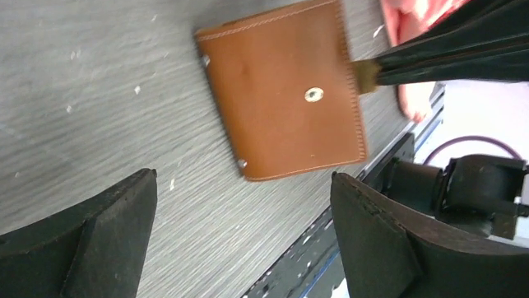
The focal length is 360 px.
Along where the gripper points, the separation between its tips and the small brown leather card holder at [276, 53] is 7.6 cm.
To bring the tool in line with the small brown leather card holder, nudge it right.
